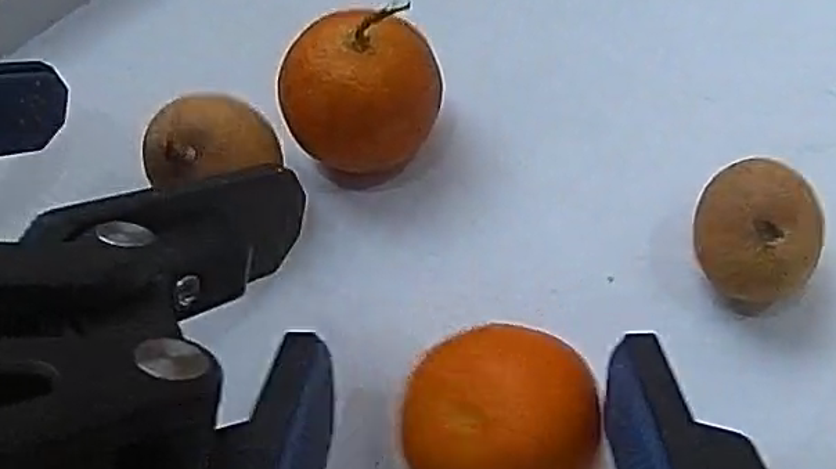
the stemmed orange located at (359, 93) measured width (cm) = 3
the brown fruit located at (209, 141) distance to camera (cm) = 16
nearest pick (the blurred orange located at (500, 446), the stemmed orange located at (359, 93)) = blurred orange
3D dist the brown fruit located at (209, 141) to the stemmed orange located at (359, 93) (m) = 0.03
